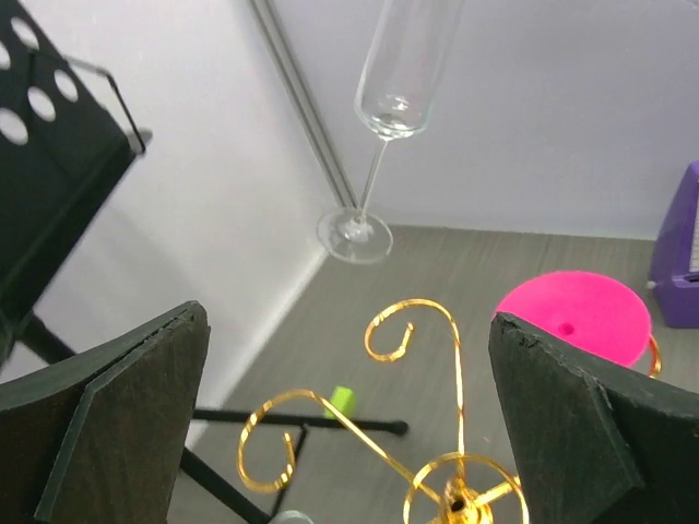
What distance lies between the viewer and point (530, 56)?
2.124ft

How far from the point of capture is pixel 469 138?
0.779 metres

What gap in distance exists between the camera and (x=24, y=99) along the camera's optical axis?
35.1 cm

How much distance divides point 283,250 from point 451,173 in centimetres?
34.0

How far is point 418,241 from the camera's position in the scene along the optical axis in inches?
34.56

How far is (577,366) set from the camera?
95 millimetres

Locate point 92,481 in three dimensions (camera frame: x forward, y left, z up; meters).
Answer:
(0.085, 0.046, -0.039)

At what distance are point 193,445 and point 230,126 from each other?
504 millimetres

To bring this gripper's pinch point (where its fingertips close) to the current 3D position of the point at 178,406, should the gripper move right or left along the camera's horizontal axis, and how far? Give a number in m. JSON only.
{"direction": "left", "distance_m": 0.045}

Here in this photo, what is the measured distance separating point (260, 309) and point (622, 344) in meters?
0.697

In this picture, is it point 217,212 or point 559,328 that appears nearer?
point 559,328

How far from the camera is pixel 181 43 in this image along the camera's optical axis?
0.683 metres

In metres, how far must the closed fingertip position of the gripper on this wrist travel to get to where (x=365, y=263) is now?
0.739

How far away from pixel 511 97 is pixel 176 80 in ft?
1.615

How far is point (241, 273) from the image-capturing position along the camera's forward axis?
0.811 m

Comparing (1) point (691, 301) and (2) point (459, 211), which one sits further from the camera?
(2) point (459, 211)

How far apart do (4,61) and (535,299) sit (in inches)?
15.84

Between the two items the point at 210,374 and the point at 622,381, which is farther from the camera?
the point at 210,374

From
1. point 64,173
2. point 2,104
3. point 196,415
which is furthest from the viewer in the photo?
point 196,415

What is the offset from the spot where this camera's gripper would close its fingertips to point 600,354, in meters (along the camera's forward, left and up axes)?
(0.072, -0.120, -0.025)

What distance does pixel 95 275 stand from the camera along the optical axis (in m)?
0.612

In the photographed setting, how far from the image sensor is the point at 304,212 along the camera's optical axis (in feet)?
3.045

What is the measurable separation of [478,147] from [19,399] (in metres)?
0.787

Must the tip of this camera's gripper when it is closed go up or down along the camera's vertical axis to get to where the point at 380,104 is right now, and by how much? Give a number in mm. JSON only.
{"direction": "up", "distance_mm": 130}

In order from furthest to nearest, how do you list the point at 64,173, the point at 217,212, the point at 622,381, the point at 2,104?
the point at 217,212
the point at 64,173
the point at 2,104
the point at 622,381

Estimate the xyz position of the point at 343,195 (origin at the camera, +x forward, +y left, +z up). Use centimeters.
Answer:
(100.0, 1.2, 14.0)

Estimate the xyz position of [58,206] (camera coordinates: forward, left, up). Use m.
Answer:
(0.343, 0.210, 0.040)
